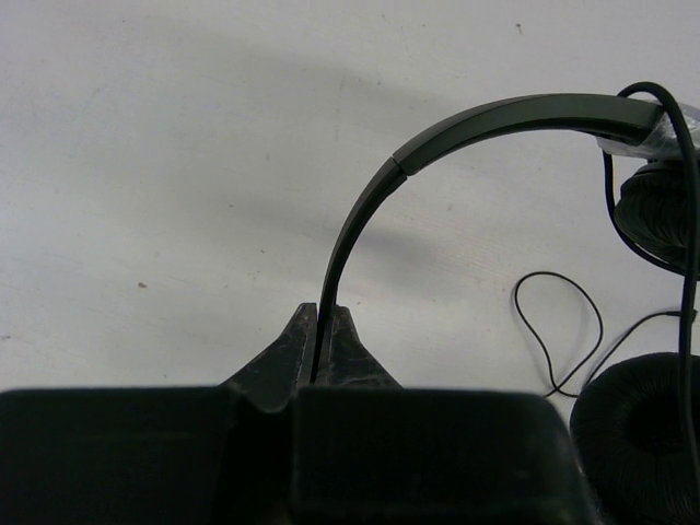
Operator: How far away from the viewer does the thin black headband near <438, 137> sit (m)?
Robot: 0.106
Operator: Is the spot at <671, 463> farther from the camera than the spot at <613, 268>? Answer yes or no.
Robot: no
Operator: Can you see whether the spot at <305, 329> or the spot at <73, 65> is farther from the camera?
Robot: spot at <73, 65>
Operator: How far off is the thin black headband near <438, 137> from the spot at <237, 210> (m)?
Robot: 0.290
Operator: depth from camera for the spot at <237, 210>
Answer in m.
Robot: 0.373
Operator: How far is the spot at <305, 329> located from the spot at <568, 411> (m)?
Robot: 0.372
